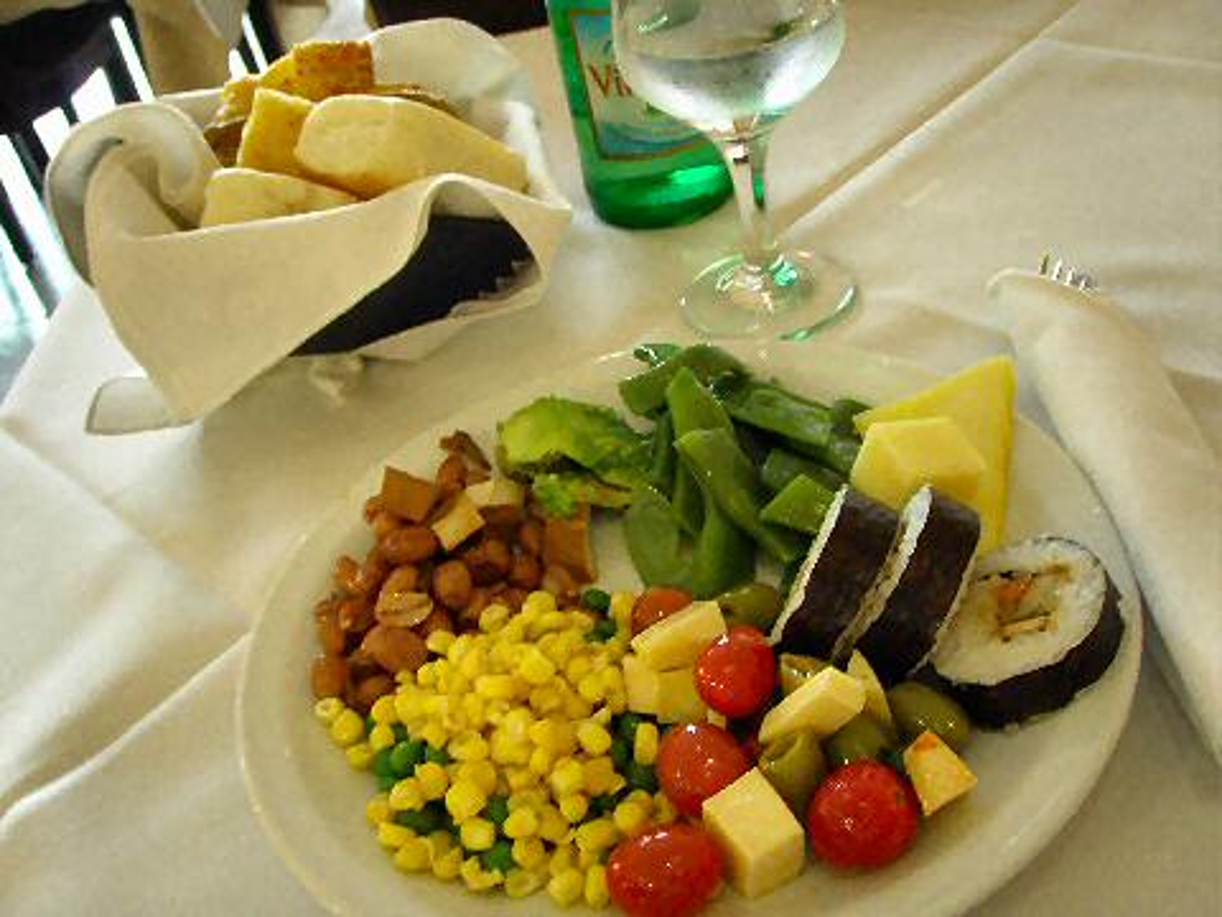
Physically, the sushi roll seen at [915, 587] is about 5.2 cm in length.
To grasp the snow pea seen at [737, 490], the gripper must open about 1.6 cm.
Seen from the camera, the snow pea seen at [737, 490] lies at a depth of 61.1 cm.
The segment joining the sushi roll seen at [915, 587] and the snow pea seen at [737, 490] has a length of 8.9 cm.
